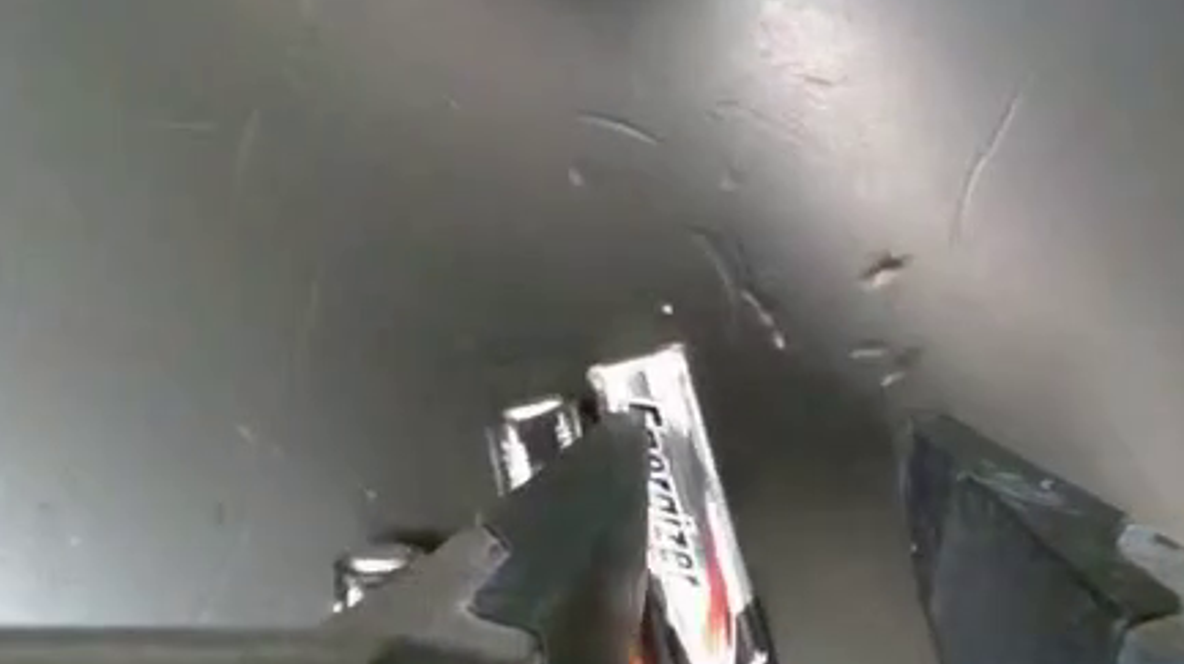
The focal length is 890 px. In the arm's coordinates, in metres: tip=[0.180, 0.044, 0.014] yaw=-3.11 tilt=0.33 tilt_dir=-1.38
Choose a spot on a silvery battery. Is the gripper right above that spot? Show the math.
Silvery battery: pixel (701, 583)
Spot straight below the gripper: (765, 425)
Error right in the image ~ -0.009 m
Error up in the image ~ -0.020 m
Image right, in the arm's axes = (cos(yaw), sin(yaw)) = (cos(-3.11), sin(-3.11)) = (-1.000, -0.032)
Image up, in the arm's axes = (-sin(yaw), cos(yaw)) = (0.032, -1.000)
Move = error right * image right + error up * image up = -0.009 * (-1.000, -0.032) + (-0.020) * (0.032, -1.000) = (0.008, 0.020) m
New position = tip + move = (0.180, 0.044) + (0.008, 0.020) = (0.188, 0.064) m
Distance to move = sqrt(0.008**2 + 0.020**2) = 0.022 m
Lined up (within 0.02 m)? 0.022 >= 0.02, so no
